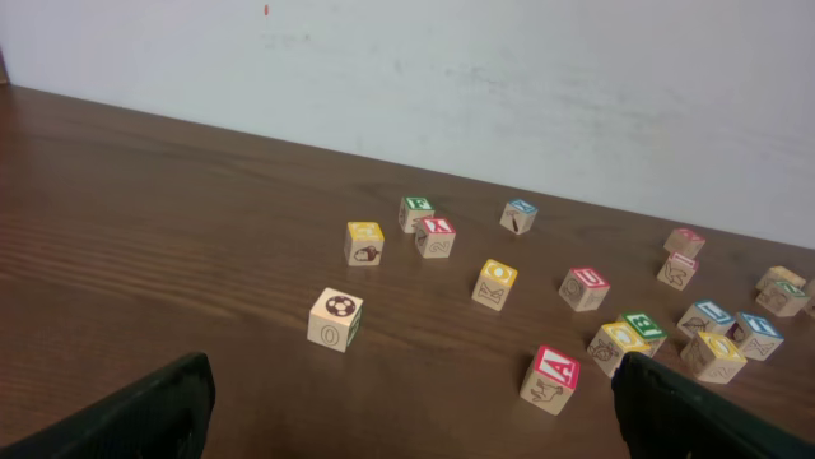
**Question:** how far is the wooden cube at (550, 381) off the gripper line vertically in the hand cam
[centimeters] Answer in JSON. Positive means up.
**Answer:** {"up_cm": -14.6}

**Question:** Along the gripper's pointing direction, would the wooden cube at (550, 381) lie beyond a 20 cm advance? Answer in JSON.
**Answer:** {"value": false}

**Question:** Is the J-marked block at (497, 279) less than 70 cm away from the gripper tips or not? Answer in JSON.
**Answer:** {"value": true}

